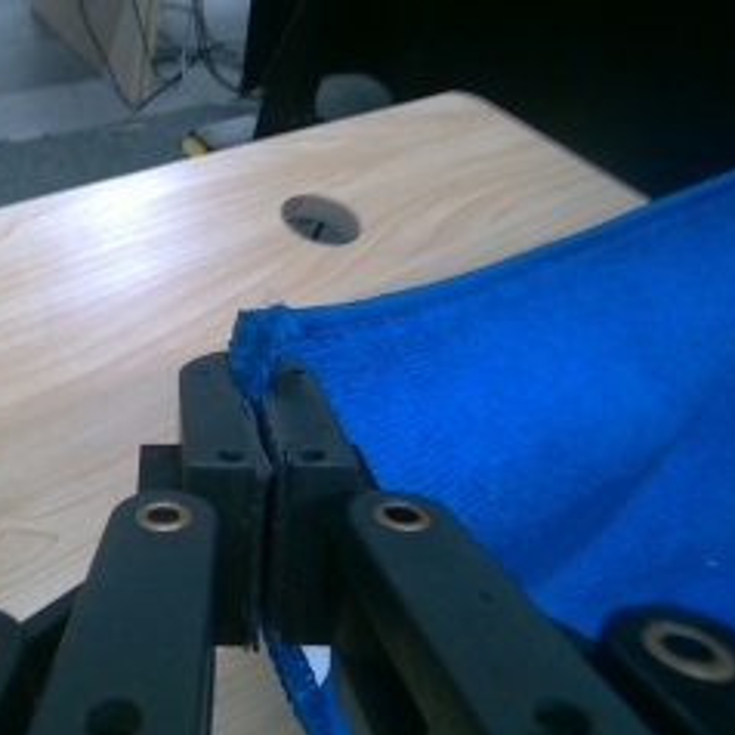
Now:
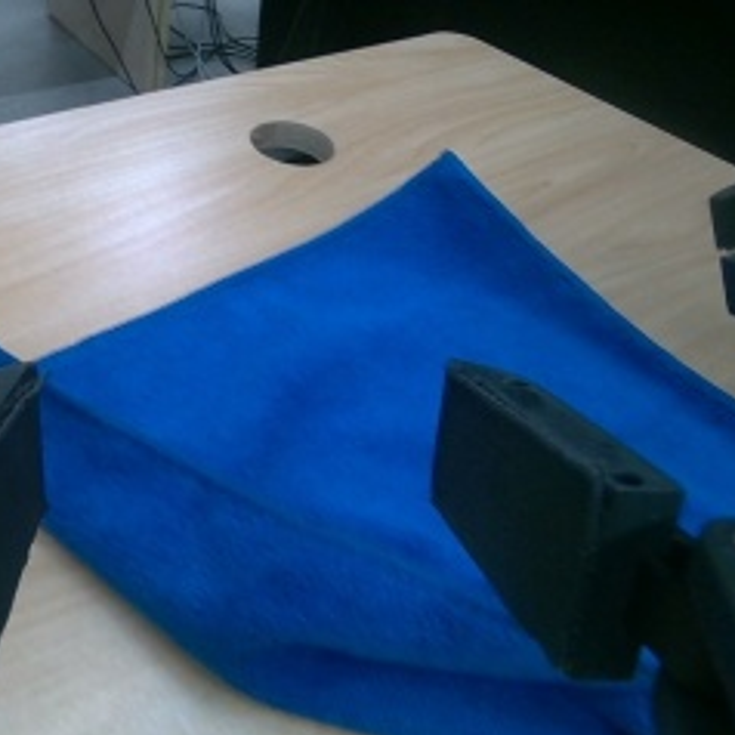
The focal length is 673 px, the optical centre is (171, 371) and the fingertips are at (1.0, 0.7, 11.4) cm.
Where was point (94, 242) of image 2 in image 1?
[146, 331]
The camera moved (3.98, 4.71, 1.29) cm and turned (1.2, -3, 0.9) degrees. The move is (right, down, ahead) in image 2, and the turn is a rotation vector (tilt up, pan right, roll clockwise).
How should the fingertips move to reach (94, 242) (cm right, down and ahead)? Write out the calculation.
Match in image 1: (146, 331)
Lens distortion: small
Without the rotation = (146, 331) rotated by (-1.2, 3, -0.9) degrees = (181, 345)
Parallax in y = 345 - 242 = 103 px
Pixels from centre = 345 - 371 = -26 px
Depth = (focal length × move down - pixels from centre × move ahead) / parallax = (673 × 4.71 - (-26) × 1.29) / 103 = (3169.83 - (-33.54)) / 103 = 3203.37 / 103 = 31.1 cm
Right of the camera = (x - centre x) × depth / focal length = (94 - 171) × 31.1 / 673 = -3.6 cm
Down from the camera = (y - centre y) × depth / focal length = (242 - 371) × 31.1 / 673 = -6.0 cm
From the fingertips = (right, down, depth) - fingertips = (-3.6, -6.0, 31.1) - (1.0, 0.7, 11.4) = (-4.6, -6.7, 19.7) cm
Between the fingers? no
